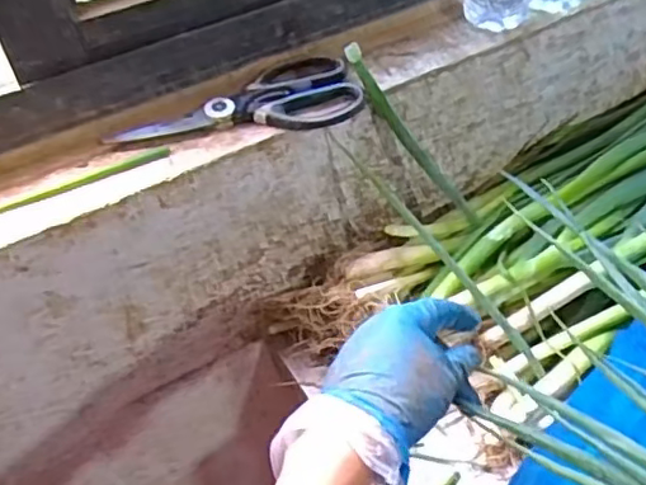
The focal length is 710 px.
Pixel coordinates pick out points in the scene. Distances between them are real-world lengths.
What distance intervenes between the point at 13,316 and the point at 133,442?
22.6 cm

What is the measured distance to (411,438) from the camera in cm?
37.0

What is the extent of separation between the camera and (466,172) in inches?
27.98

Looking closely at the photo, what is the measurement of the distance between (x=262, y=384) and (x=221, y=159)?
0.962 feet

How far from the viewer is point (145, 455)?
2.332 ft

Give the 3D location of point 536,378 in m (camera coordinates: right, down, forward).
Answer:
(0.184, 0.118, 0.604)

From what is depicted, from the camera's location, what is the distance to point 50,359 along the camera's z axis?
1.863 ft

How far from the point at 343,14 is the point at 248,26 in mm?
90

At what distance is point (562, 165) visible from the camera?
0.698 metres

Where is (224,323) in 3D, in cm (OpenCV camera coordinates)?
(-9.0, 7.4, 65.1)

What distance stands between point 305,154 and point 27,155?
211mm

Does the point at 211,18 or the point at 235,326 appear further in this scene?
the point at 235,326

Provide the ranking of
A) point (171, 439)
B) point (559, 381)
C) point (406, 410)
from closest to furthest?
1. point (406, 410)
2. point (559, 381)
3. point (171, 439)

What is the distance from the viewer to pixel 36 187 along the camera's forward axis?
528 mm

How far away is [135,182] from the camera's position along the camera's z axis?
527mm

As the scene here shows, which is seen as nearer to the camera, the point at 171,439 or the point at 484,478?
the point at 484,478

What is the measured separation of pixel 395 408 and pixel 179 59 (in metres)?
0.338

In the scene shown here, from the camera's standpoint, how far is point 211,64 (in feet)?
1.884

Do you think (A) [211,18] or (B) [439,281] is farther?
(B) [439,281]

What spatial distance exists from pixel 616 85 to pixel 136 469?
650 millimetres

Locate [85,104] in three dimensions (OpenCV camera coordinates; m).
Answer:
(-0.179, -0.104, 0.541)

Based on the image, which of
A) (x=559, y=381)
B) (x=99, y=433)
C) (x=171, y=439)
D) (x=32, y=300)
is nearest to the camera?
(x=32, y=300)

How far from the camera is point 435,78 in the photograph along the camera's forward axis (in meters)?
0.612
